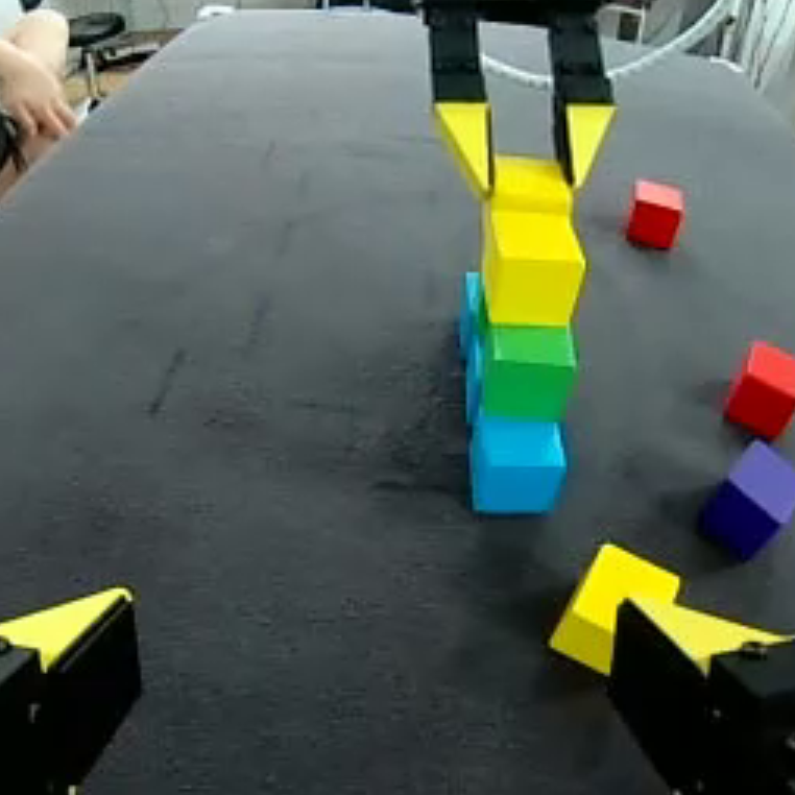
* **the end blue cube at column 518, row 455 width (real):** 3 cm.
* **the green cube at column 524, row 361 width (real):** 3 cm.
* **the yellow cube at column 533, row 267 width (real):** 3 cm.
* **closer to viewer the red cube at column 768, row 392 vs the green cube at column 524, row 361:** The green cube.
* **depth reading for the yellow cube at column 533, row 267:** 22 cm.
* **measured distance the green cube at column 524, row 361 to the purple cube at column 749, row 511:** 11 cm.
